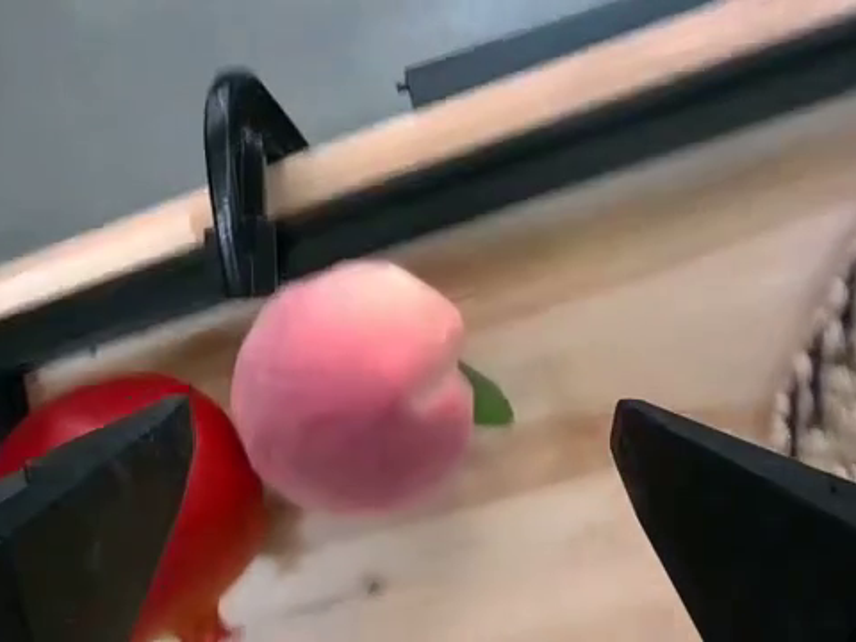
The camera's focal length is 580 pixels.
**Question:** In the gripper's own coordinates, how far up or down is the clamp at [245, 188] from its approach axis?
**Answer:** 0.033 meters up

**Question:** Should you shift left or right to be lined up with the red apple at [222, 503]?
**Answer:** left

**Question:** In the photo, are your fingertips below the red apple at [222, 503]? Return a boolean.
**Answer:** false

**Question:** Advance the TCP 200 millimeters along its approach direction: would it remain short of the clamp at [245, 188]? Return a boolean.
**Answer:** false

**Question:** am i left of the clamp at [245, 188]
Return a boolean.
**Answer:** false

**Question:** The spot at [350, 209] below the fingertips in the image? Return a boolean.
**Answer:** false

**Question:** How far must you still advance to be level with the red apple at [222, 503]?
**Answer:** 0.035 meters

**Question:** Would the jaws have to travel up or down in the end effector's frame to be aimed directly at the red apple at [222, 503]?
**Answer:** down

